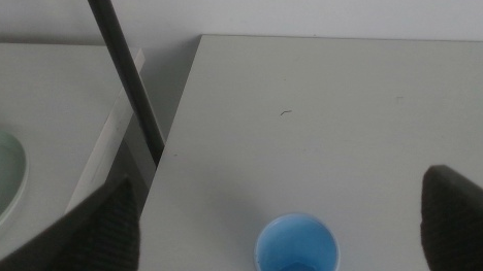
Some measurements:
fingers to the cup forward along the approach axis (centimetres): 24
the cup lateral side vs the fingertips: right
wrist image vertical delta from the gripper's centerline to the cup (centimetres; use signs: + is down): +22
